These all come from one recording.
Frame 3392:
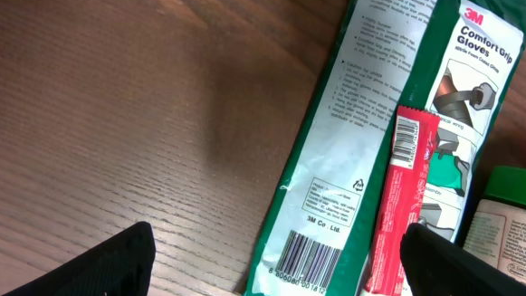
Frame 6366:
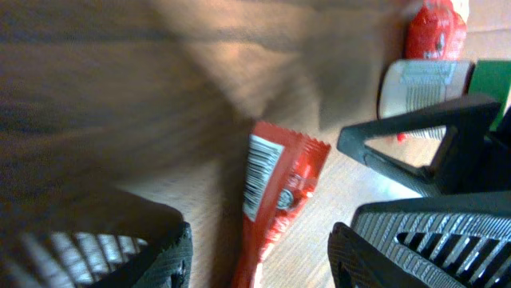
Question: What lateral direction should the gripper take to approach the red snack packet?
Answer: right

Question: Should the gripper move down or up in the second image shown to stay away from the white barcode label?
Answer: down

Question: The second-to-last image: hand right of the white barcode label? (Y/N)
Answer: N

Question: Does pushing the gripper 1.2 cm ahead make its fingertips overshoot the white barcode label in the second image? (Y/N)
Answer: N

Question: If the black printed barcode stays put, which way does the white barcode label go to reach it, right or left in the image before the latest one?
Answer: left

